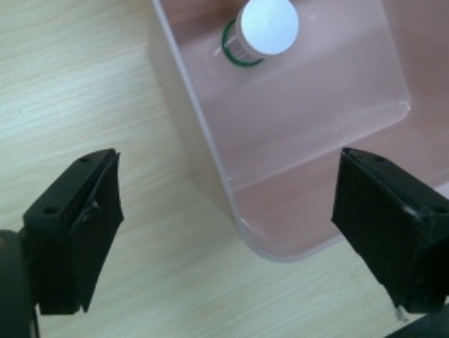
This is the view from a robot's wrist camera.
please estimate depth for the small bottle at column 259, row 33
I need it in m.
Depth: 0.221 m.
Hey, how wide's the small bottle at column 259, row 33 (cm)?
Somewhere near 3.7 cm.
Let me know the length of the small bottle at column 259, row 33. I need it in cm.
around 6.4 cm
